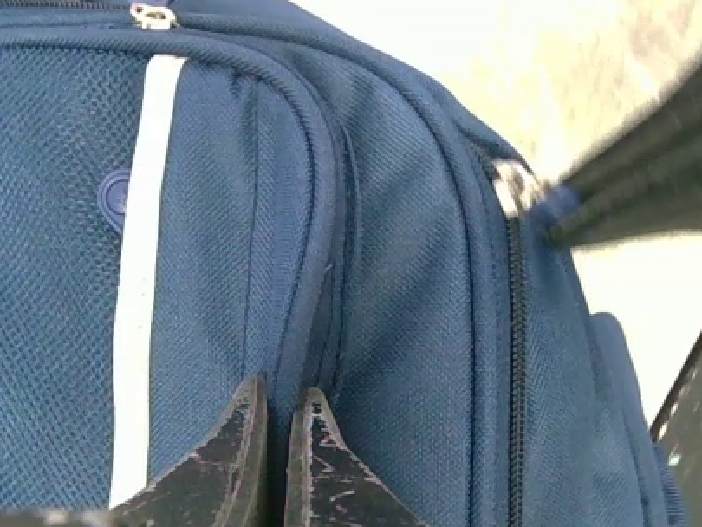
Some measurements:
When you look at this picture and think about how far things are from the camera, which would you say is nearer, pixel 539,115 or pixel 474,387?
pixel 474,387
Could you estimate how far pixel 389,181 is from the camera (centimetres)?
16.0
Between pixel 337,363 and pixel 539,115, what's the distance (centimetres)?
19.2
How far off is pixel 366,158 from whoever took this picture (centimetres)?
16.1
